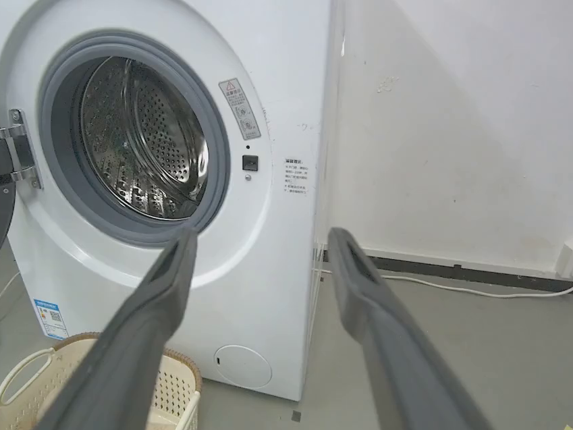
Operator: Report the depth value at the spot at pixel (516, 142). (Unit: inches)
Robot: about 34.2 in
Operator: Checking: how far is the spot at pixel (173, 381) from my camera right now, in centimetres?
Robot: about 57.2 cm
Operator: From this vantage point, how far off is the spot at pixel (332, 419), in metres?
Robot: about 0.633 m
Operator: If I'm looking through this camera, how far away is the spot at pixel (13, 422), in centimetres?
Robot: about 46.7 cm
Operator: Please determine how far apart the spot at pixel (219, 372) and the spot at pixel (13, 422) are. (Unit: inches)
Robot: about 13.6 in
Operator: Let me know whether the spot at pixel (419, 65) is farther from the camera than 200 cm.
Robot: no
